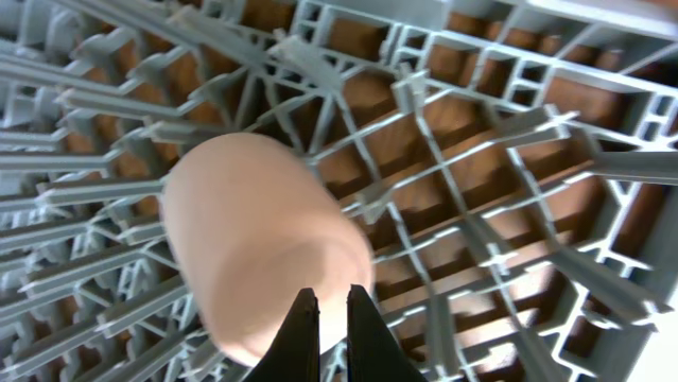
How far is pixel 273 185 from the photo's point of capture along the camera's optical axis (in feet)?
0.39

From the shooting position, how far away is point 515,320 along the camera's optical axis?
201 millimetres

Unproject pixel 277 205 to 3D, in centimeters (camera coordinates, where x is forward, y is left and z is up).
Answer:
(10.9, 1.9, -0.5)

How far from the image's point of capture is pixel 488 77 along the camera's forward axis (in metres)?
0.20

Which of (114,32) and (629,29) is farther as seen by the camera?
(114,32)

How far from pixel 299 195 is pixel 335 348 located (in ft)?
0.48

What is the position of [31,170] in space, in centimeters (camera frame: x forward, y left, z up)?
(21.4, 19.5, 1.3)

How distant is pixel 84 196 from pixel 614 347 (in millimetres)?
308

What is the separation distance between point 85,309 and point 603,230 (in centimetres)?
36.7

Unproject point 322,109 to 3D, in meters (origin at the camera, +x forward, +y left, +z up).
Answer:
(0.223, 0.011, 0.052)

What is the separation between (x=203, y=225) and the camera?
0.379 feet

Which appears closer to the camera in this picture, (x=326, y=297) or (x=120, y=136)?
(x=326, y=297)

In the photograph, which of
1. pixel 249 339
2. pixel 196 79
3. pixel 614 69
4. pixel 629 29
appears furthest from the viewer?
pixel 196 79

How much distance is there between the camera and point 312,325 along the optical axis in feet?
0.24

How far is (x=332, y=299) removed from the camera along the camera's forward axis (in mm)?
107

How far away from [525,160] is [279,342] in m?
0.19

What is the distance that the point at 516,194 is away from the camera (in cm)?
20.1

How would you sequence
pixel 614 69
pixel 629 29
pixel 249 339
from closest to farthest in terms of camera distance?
pixel 249 339
pixel 629 29
pixel 614 69

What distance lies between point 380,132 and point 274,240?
0.14 metres

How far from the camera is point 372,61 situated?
0.706 feet

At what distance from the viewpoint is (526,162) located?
0.20 m

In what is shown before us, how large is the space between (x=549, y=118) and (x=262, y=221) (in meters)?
0.10

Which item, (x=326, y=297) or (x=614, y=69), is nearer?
(x=326, y=297)
